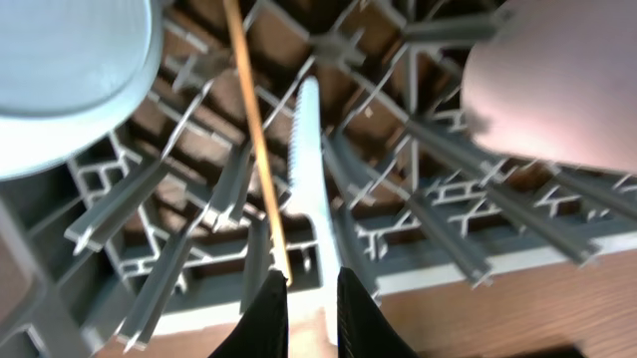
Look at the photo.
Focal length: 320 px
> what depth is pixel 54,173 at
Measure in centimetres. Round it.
About 18 centimetres.
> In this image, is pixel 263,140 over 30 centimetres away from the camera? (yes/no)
no
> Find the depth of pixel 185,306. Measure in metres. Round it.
Its depth is about 0.22 metres.
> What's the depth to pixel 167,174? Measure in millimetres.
I'd estimate 192 millimetres.
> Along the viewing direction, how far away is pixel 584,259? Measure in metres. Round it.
Estimated at 0.15 metres.
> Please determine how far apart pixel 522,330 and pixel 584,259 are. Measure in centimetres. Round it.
20 centimetres or so.
